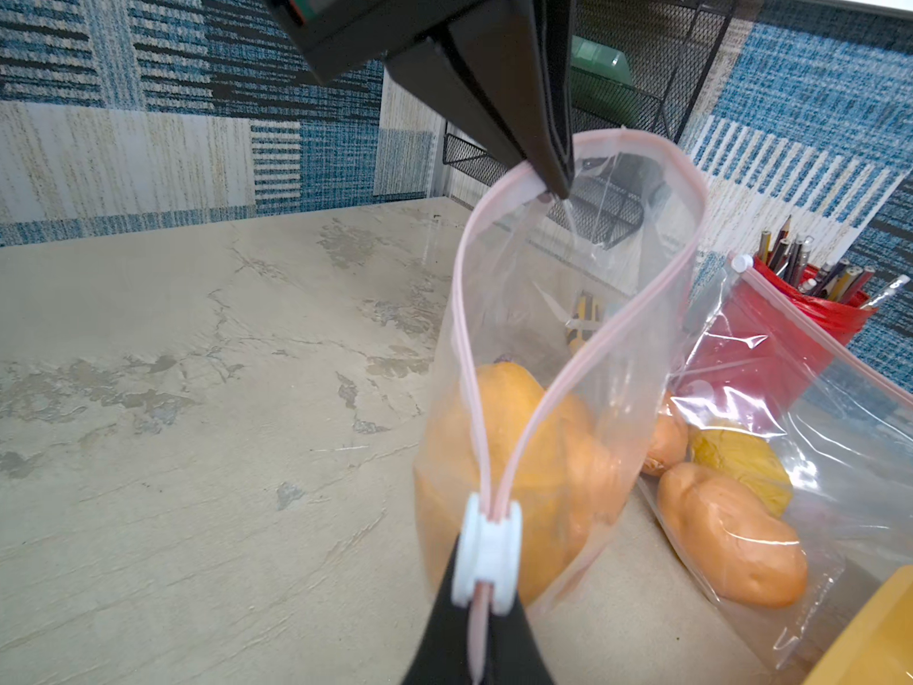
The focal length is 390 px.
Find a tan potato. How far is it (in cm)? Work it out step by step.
Location: (744, 549)
Edges: (695, 564), (766, 508)
Size in pixels = √((766 - 695)² + (564 - 508)²) = 90 px
True size ≈ 5.7 cm
Depth = focal length × true size / size in pixels = 390 × 5.7 / 90 = 24.7 cm
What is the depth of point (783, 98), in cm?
46.0
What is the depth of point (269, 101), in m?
0.52
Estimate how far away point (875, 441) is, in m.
0.28
